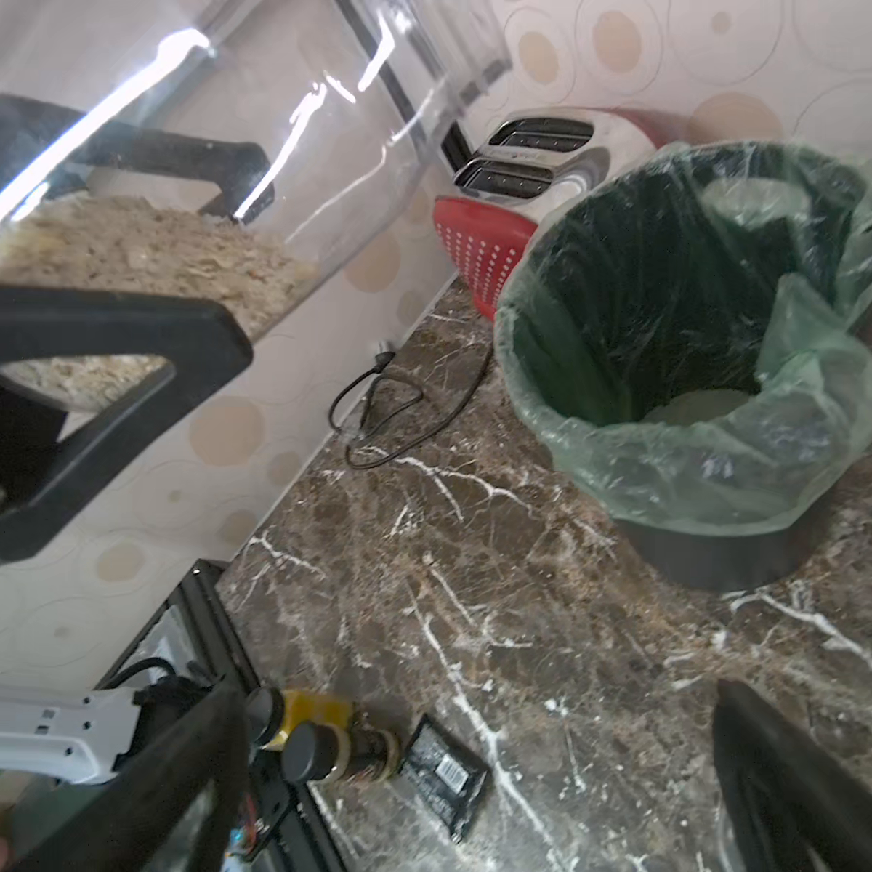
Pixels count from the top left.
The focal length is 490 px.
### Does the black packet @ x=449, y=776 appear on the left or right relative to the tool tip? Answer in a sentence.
The side of the gripper that the black packet @ x=449, y=776 is on is the left.

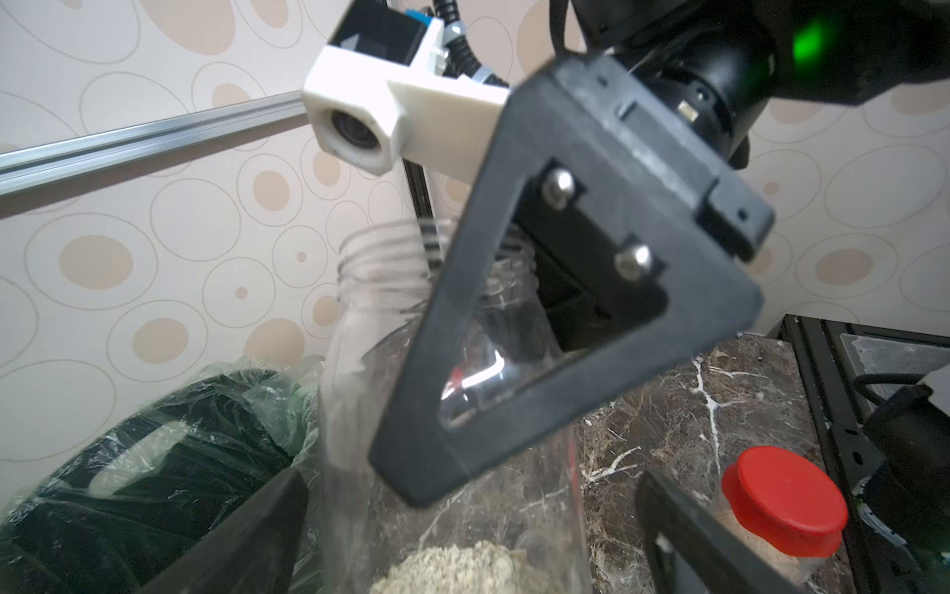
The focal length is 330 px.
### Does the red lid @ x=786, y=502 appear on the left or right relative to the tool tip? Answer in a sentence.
The side of the gripper that the red lid @ x=786, y=502 is on is the right.

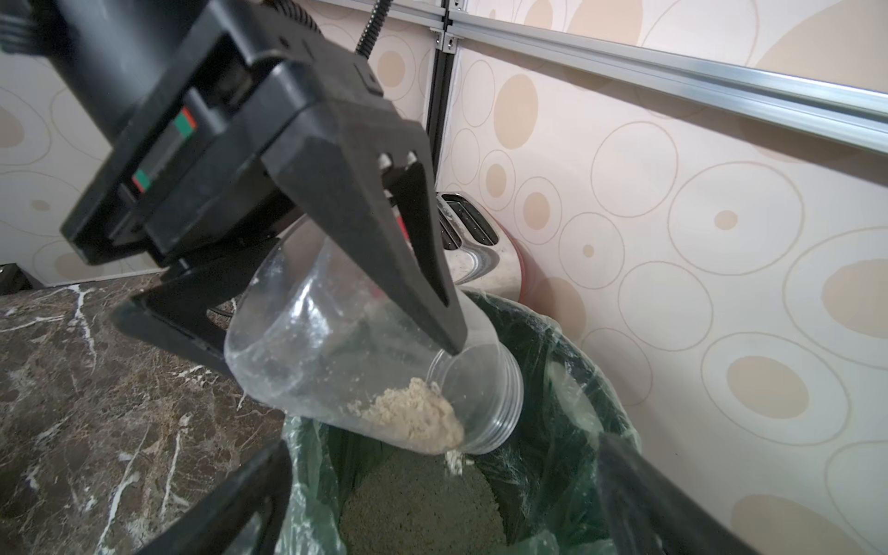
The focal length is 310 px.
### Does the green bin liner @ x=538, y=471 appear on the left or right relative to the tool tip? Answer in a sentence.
The side of the gripper that the green bin liner @ x=538, y=471 is on is the right.

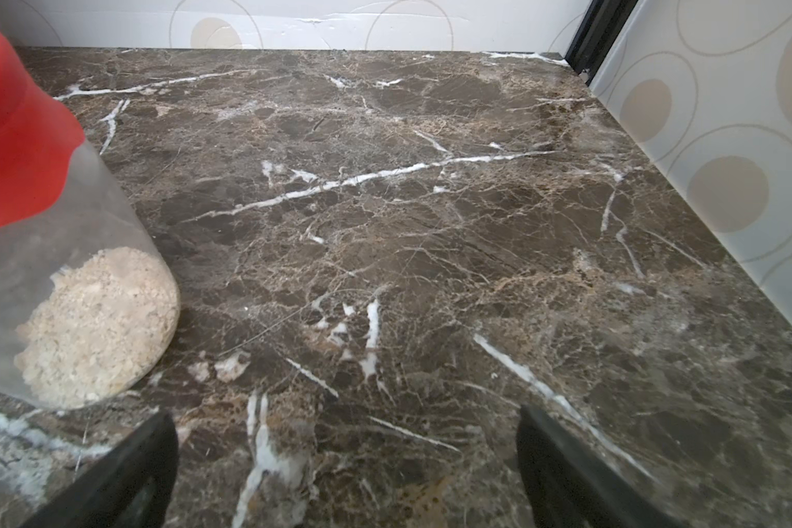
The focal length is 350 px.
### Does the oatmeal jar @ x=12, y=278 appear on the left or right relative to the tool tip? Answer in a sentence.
The side of the gripper that the oatmeal jar @ x=12, y=278 is on is the left.

